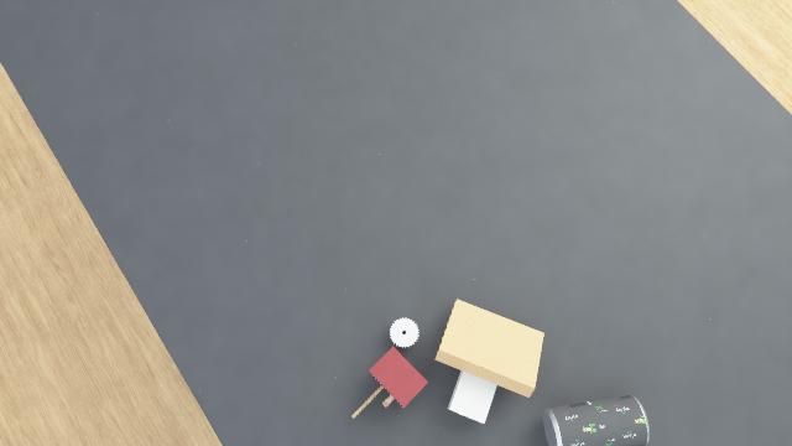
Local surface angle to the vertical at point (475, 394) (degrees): 90°
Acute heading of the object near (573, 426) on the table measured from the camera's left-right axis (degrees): 9°
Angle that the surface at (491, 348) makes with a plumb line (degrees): 56°
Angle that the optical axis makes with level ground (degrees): 73°
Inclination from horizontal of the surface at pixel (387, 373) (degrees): 0°
